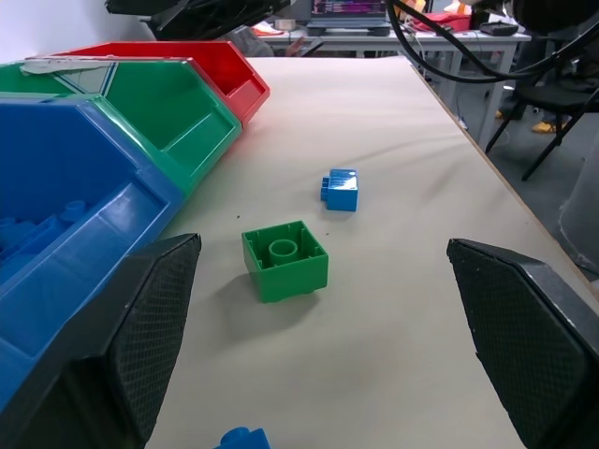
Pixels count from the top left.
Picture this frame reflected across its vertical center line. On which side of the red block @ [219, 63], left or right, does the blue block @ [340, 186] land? Left
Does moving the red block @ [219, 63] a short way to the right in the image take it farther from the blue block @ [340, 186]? No
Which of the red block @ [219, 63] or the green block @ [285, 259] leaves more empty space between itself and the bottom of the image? The red block
